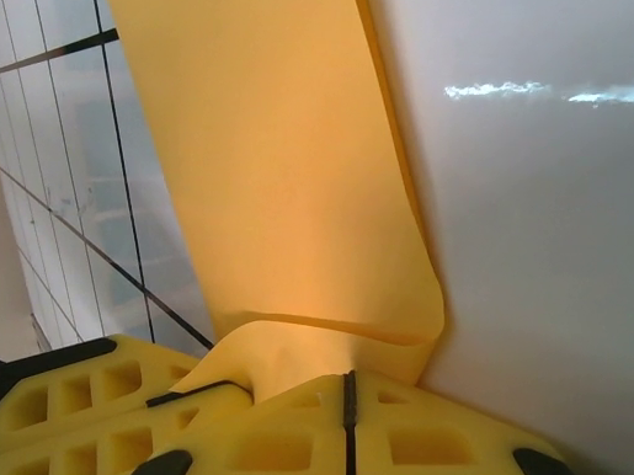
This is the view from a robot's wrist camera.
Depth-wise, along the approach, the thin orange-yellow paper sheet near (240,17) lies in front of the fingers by 1.3 inches.
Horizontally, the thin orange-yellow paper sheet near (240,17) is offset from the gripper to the left.
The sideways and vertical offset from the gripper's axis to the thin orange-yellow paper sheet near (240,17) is 0.9 inches left and 2.6 inches up.
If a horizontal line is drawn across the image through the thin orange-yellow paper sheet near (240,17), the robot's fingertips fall below it.
